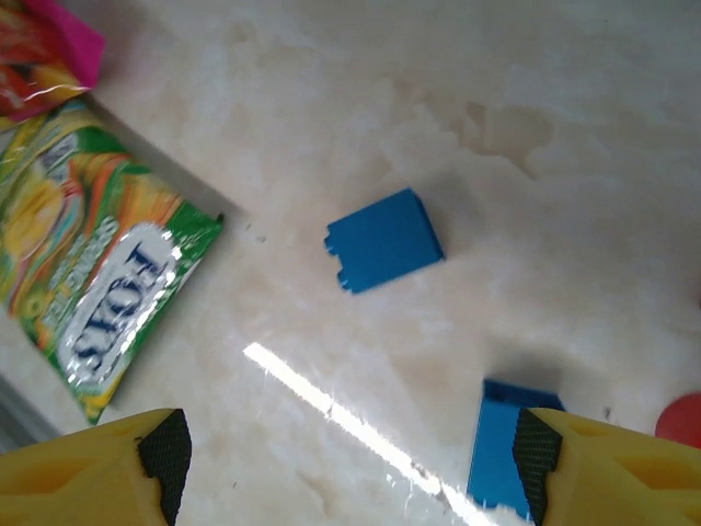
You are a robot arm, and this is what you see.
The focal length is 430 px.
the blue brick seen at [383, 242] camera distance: 17.3 cm
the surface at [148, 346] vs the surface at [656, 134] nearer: the surface at [656, 134]
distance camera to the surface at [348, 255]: 17.8 cm
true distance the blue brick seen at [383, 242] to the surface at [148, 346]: 15.9 cm
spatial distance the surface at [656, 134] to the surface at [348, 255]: 13.3 cm
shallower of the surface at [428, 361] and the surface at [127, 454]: the surface at [127, 454]
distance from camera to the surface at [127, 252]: 21.8 cm
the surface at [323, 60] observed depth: 21.4 cm
